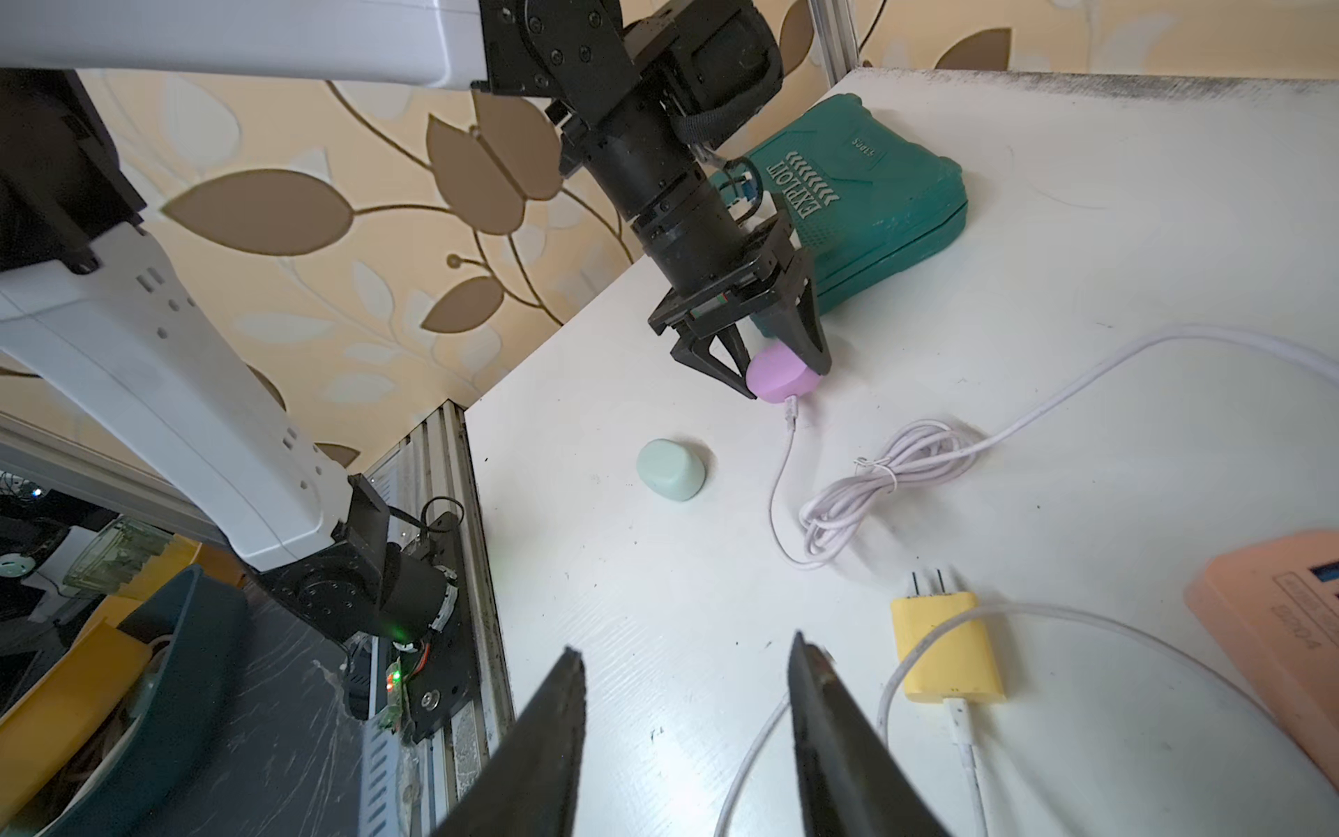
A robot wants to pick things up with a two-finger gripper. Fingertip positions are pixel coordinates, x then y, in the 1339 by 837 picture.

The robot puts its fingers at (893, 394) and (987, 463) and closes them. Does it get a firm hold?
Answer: No

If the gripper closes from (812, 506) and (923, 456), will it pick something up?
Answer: No

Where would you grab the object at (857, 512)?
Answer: [[829, 476], [884, 525]]

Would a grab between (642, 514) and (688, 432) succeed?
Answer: Yes

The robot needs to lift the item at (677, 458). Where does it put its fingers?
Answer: [[654, 509], [690, 443]]

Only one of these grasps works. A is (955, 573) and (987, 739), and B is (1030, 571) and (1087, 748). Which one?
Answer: A

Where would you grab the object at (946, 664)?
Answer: [[949, 581], [991, 731]]

